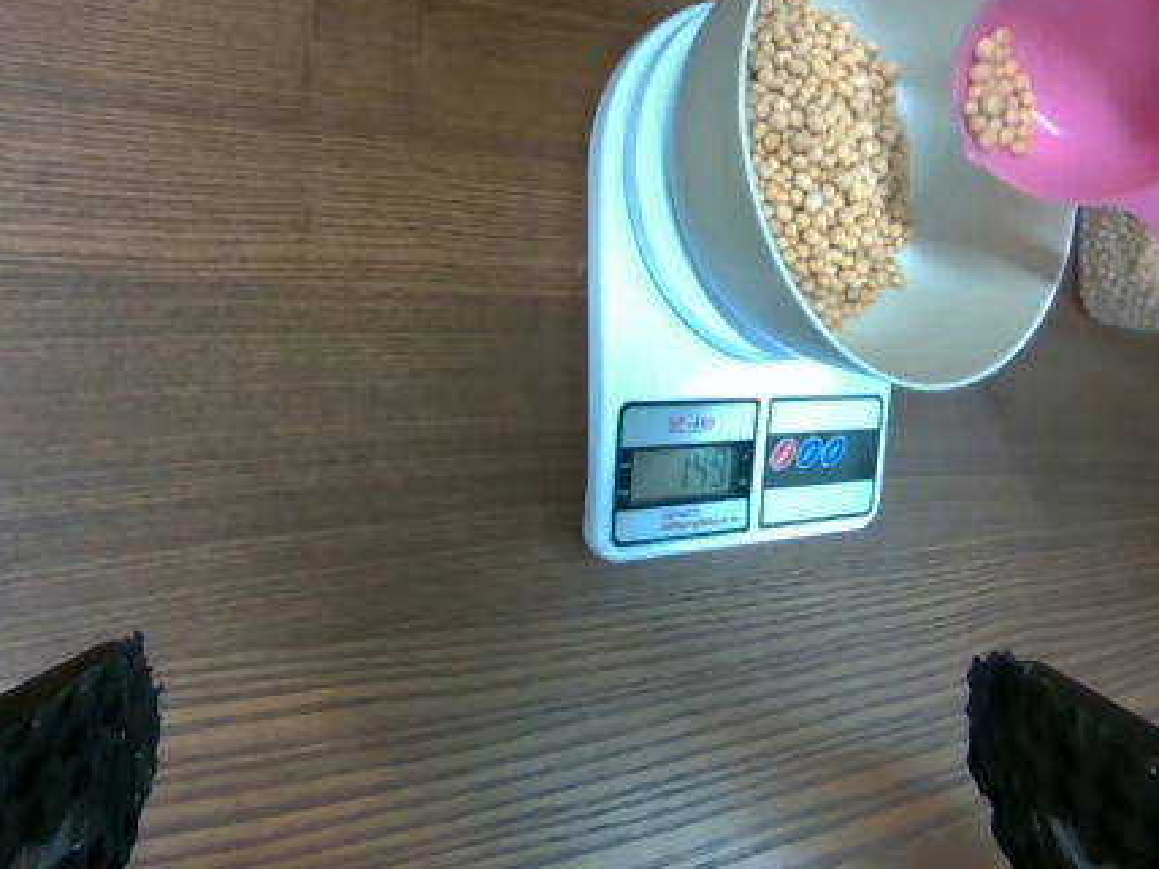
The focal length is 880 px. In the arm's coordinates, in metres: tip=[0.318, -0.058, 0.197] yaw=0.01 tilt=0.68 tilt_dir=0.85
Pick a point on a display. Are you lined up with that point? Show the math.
Display: pixel (675, 475)
Spot straight below the gripper: (266, 503)
Offset right in the image ≈ 0.148 m
Offset up in the image ≈ 0.007 m
Image right, in the arm's axes = (cos(yaw), sin(yaw)) = (cos(0.01), sin(0.01)) = (1.000, 0.010)
Image up, in the arm's axes = (-sin(yaw), cos(yaw)) = (-0.010, 1.000)
Move = offset right × image right + offset up × image up = 0.148 × (1.000, 0.010) + 0.007 × (-0.010, 1.000) = (0.148, 0.008) m
Target = tip + move = (0.318, -0.058) + (0.148, 0.008) = (0.466, -0.050) m
Distance to move = √(0.148² + 0.008²) = 0.148 m
Lined up (within 0.02 m)? 0.148 ≥ 0.02, so no
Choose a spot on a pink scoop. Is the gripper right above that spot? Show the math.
Pink scoop: pixel (1127, 17)
Spot straight below the gripper: (266, 503)
Offset right in the image ≈ 0.200 m
Offset up in the image ≈ 0.142 m
Image right, in the arm's axes = (cos(yaw), sin(yaw)) = (cos(0.01), sin(0.01)) = (1.000, 0.010)
Image up, in the arm's axes = (-sin(yaw), cos(yaw)) = (-0.010, 1.000)
Move = offset right × image right + offset up × image up = 0.200 × (1.000, 0.010) + 0.142 × (-0.010, 1.000) = (0.199, 0.144) m
Target = tip + move = (0.318, -0.058) + (0.199, 0.144) = (0.517, 0.086) m
Distance to move = √(0.199² + 0.144²) = 0.246 m
Lined up (within 0.02 m)? 0.246 ≥ 0.02, so no
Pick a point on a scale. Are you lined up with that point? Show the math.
Scale: pixel (735, 431)
Spot straight below the gripper: (266, 503)
Offset right in the image ≈ 0.175 m
Offset up in the image ≈ 0.023 m
Image right, in the arm's axes = (cos(yaw), sin(yaw)) = (cos(0.01), sin(0.01)) = (1.000, 0.010)
Image up, in the arm's axes = (-sin(yaw), cos(yaw)) = (-0.010, 1.000)
Move = offset right × image right + offset up × image up = 0.175 × (1.000, 0.010) + 0.023 × (-0.010, 1.000) = (0.175, 0.025) m
Target = tip + move = (0.318, -0.058) + (0.175, 0.025) = (0.493, -0.033) m
Distance to move = √(0.175² + 0.025²) = 0.177 m
Lined up (within 0.02 m)? 0.177 ≥ 0.02, so no
